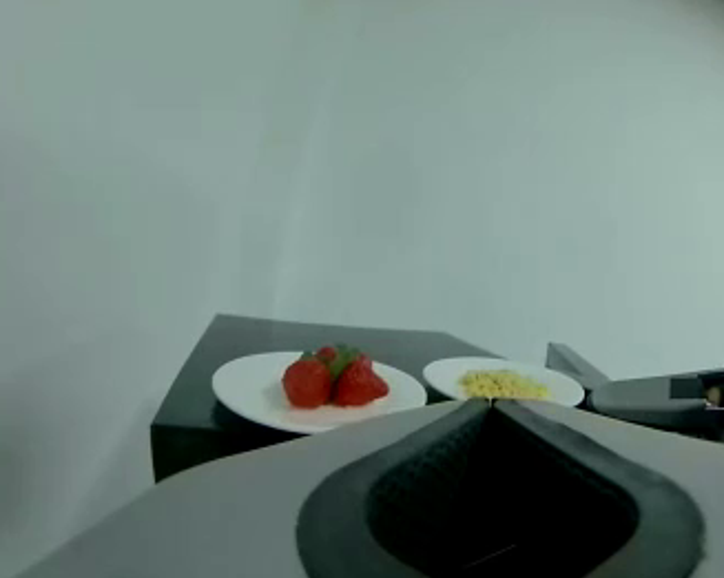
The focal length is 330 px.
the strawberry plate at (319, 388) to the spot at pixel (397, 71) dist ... 980 mm
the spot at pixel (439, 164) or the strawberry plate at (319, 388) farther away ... The spot at pixel (439, 164)
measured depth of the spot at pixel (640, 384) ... 175 mm
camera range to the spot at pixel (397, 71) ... 891 mm
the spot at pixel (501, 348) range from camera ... 905 mm
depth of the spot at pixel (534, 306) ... 880 mm
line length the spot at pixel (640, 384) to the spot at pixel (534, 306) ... 769 mm
